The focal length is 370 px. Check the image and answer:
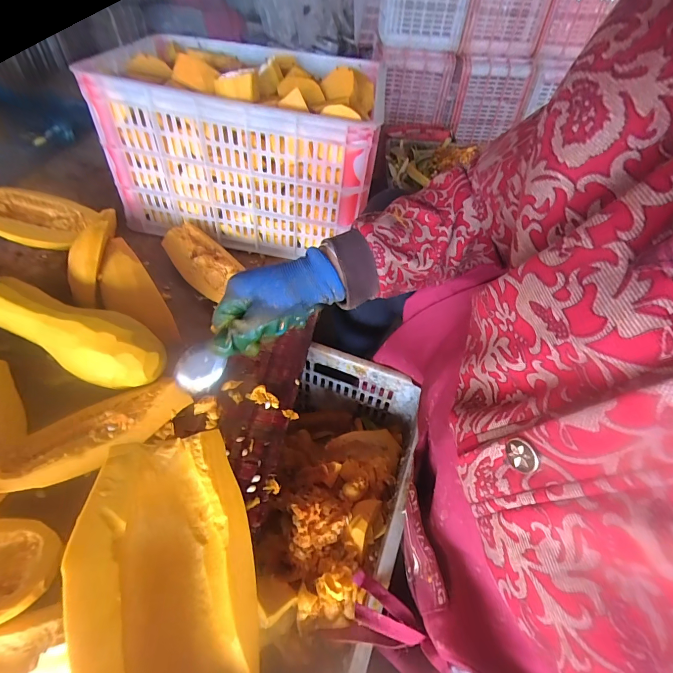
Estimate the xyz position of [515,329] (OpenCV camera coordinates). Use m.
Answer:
(0.093, -0.003, 0.190)

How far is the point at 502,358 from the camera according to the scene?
201mm

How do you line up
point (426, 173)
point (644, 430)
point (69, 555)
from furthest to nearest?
point (426, 173)
point (69, 555)
point (644, 430)

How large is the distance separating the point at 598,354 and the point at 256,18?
278.2 cm

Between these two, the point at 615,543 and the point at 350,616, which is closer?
the point at 615,543

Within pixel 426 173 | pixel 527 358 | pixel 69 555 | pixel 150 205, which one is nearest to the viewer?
pixel 527 358

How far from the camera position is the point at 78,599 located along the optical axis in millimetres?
226

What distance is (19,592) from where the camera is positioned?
0.308m

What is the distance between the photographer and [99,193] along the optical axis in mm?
869

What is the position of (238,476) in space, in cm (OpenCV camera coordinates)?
(-12.0, 17.3, 45.1)

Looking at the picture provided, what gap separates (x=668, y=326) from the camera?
13.1 cm

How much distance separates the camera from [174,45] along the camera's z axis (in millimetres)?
766

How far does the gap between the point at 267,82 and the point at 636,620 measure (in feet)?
2.656

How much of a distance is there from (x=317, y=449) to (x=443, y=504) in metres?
0.401

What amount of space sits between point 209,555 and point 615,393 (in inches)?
11.01

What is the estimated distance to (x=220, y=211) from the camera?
2.381 feet

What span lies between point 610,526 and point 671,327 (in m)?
0.079

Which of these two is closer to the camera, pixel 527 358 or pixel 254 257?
pixel 527 358

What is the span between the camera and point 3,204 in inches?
26.60

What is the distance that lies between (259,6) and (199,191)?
203.3cm

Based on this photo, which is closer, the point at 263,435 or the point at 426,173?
the point at 263,435

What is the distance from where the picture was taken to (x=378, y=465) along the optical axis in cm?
58.6

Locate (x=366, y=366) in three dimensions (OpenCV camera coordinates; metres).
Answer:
(0.053, 0.052, 0.636)
